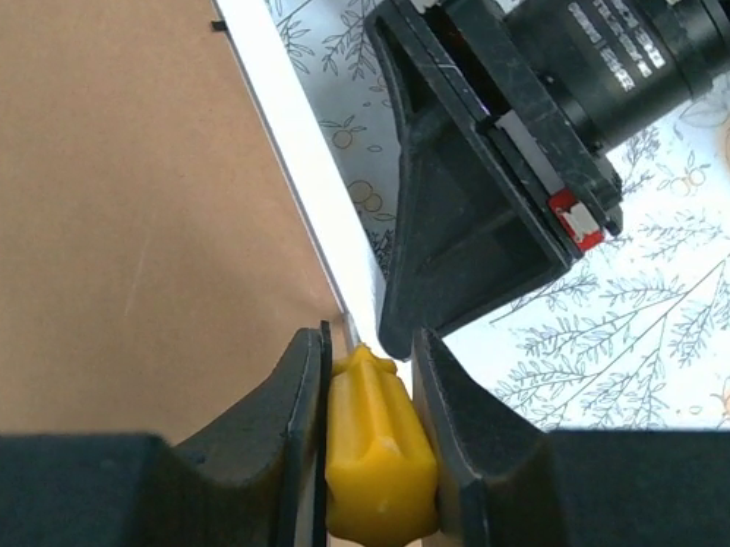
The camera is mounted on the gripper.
From the viewpoint of this photo, the surface at (2, 383) is 0.227 metres away.
The camera is separated from the surface at (698, 266) by 0.282 metres.
Measured from the camera, the surface at (521, 190) is 0.188 metres away.
The range from the camera to the surface at (212, 335) is 0.236 metres.
